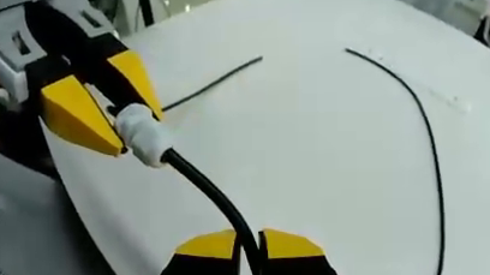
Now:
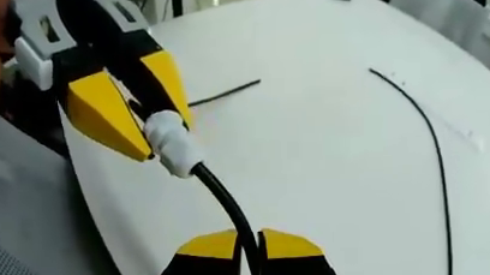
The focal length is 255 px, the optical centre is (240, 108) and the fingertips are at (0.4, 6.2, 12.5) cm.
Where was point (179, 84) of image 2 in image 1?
[147, 80]
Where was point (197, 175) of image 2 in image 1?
[172, 164]
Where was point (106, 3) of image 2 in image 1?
[72, 13]
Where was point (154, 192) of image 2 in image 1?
[145, 195]
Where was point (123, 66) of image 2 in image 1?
[92, 69]
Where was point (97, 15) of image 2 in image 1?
[65, 25]
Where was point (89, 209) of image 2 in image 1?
[81, 219]
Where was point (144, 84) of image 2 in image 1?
[113, 83]
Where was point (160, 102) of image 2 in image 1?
[128, 97]
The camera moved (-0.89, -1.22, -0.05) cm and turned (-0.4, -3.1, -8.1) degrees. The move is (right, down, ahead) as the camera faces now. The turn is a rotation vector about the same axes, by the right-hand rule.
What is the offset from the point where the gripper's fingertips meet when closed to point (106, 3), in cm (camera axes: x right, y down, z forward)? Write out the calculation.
Same point in image 1: (72, 13)
Lens distortion: too large to triangulate
Depth by eye ≈ 14.1 cm
Right of the camera ≈ -8.9 cm
Down from the camera ≈ -7.0 cm
From the fingertips = (right, down, depth) - fingertips = (-8.9, -7.0, 14.1) - (0.4, 6.2, 12.5) = (-9.3, -13.2, 1.6) cm
If I closed now, would that point be between the fingertips? no
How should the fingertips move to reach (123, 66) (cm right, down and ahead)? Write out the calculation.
Same point in image 1: (92, 69)
Lens distortion: too large to triangulate
Depth by eye ≈ 13.8 cm
Right of the camera ≈ -7.0 cm
Down from the camera ≈ -2.5 cm
From the fingertips = (right, down, depth) - fingertips = (-7.0, -2.5, 13.8) - (0.4, 6.2, 12.5) = (-7.4, -8.7, 1.3) cm
If I closed now, would that point be between the fingertips? no
